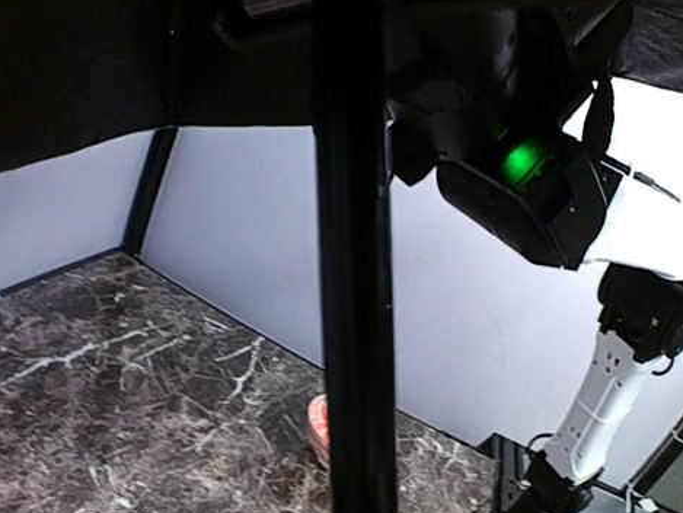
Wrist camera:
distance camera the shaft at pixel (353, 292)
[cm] Its depth is about 5.8 cm.
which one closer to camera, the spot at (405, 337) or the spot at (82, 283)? It's the spot at (82, 283).
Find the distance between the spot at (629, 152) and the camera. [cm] 62.9 cm.
